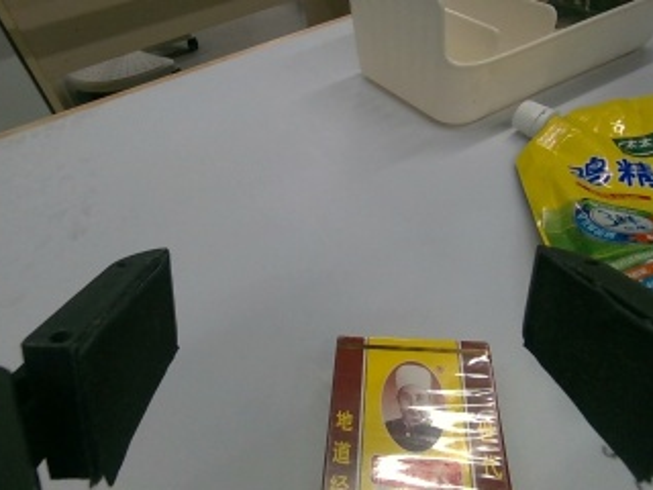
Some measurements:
Say the depth of the small red-and-yellow box located at (417, 429).
around 15.2 centimetres

Give me the range from the camera to the yellow spouted pouch located at (647, 194).
around 24.2 centimetres

The point at (176, 276) is how far from the camera?
around 24.4 centimetres

What's the spatial distance between the point at (211, 386) and the white tray located at (472, 62)?
around 26.5 centimetres

I want to know how far the white tray located at (472, 62) is from the camera.
around 30.5 centimetres

Find the distance between the small red-and-yellow box located at (417, 429) and the yellow spouted pouch located at (647, 194).
around 18.9 centimetres

Looking at this photo, what's the depth of the point at (311, 52)?
around 43.5 centimetres

